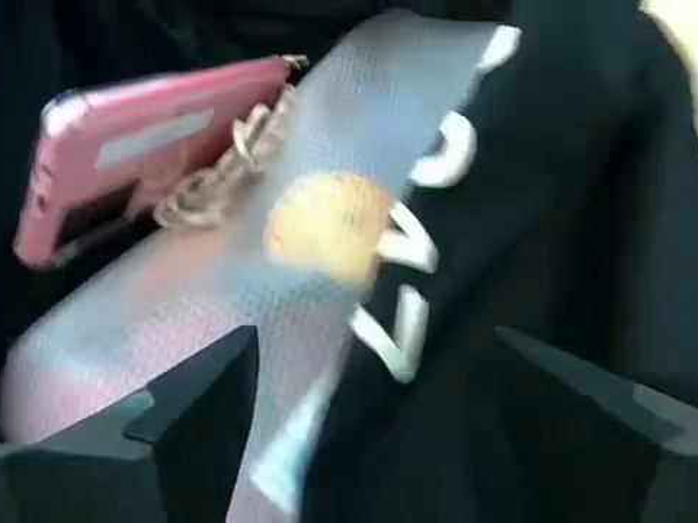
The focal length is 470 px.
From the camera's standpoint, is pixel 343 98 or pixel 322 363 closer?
pixel 322 363

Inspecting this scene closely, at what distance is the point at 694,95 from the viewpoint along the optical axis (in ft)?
0.521

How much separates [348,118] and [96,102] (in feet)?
0.388

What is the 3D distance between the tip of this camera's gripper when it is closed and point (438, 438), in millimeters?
36

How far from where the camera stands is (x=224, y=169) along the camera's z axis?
0.222 meters

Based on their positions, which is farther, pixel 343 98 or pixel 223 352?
pixel 343 98

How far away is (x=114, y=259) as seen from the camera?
207 millimetres

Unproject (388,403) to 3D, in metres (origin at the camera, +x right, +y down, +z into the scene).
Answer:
(0.010, 0.037, 0.122)

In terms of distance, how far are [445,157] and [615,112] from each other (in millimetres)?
61

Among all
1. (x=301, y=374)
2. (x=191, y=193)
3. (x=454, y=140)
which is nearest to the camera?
(x=454, y=140)

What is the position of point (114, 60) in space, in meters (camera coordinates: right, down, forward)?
(-0.109, -0.093, 0.213)

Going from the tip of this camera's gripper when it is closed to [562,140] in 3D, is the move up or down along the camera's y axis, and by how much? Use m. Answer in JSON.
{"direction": "up", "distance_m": 0.055}

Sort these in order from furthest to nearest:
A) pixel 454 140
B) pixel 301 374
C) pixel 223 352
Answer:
pixel 301 374, pixel 454 140, pixel 223 352

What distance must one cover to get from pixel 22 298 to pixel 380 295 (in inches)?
5.79

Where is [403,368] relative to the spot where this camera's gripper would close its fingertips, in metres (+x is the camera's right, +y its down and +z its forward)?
(0.007, 0.007, 0.009)

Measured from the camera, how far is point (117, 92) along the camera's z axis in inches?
6.28

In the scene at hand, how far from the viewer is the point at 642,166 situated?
0.484ft

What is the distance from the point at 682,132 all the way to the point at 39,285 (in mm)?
236

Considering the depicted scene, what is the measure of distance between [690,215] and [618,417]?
0.343 ft

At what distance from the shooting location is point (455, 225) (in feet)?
0.412

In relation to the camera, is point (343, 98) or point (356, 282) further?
point (343, 98)

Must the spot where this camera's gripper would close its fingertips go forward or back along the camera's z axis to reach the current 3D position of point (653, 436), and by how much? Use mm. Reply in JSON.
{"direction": "back", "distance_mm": 49}

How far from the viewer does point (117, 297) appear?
188 mm

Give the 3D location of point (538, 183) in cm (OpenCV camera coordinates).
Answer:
(5.4, -2.2, 13.6)

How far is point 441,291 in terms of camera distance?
0.123m

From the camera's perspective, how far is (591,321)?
0.139 meters

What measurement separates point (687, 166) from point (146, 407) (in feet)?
0.541
